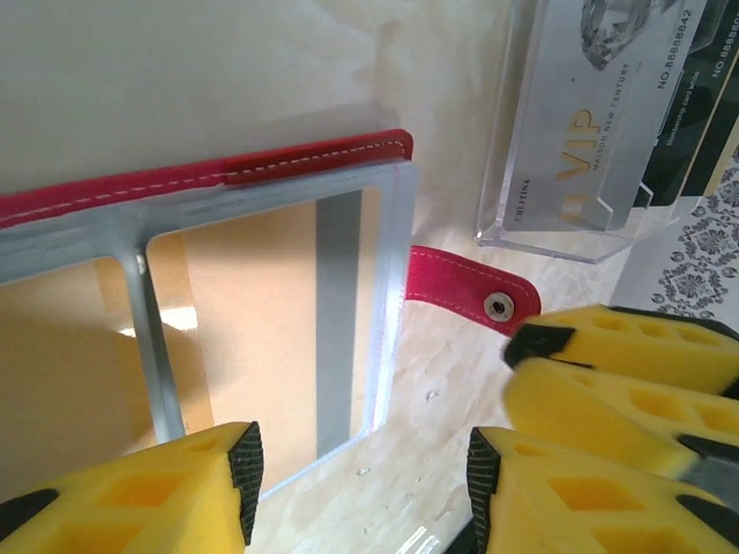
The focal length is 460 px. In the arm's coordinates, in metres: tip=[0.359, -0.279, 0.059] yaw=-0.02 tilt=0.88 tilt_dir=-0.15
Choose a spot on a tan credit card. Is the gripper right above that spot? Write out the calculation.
Tan credit card: at (248, 323)
Going straight down, the gripper lands at: (267, 377)
Error right in the picture ≈ -0.002 m
Error up in the picture ≈ 0.018 m
Picture right, in the arm's axes = (cos(yaw), sin(yaw)) = (cos(-0.02), sin(-0.02)) = (1.000, -0.020)
Picture up, in the arm's axes = (-sin(yaw), cos(yaw)) = (0.020, 1.000)
Move = error right * picture right + error up * picture up = -0.002 * (1.000, -0.020) + 0.018 * (0.020, 1.000) = (-0.002, 0.018) m
Goal = tip + move = (0.359, -0.279) + (-0.002, 0.018) = (0.357, -0.261) m
Distance to move = sqrt((-0.002)^2 + 0.018^2) = 0.018 m
Lined up (within 0.02 m)? 0.018 < 0.02, so yes
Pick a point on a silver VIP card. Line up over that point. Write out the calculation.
Silver VIP card: at (589, 139)
Going straight down, the gripper lands at: (267, 377)
Error right in the picture ≈ 0.141 m
Error up in the picture ≈ 0.035 m
Picture right, in the arm's axes = (cos(yaw), sin(yaw)) = (cos(-0.02), sin(-0.02)) = (1.000, -0.020)
Picture up, in the arm's axes = (-sin(yaw), cos(yaw)) = (0.020, 1.000)
Move = error right * picture right + error up * picture up = 0.141 * (1.000, -0.020) + 0.035 * (0.020, 1.000) = (0.142, 0.032) m
Goal = tip + move = (0.359, -0.279) + (0.142, 0.032) = (0.501, -0.247) m
Distance to move = sqrt(0.142^2 + 0.032^2) = 0.146 m
Lined up to begin with (within 0.02 m)? 0.146 >= 0.02, so no
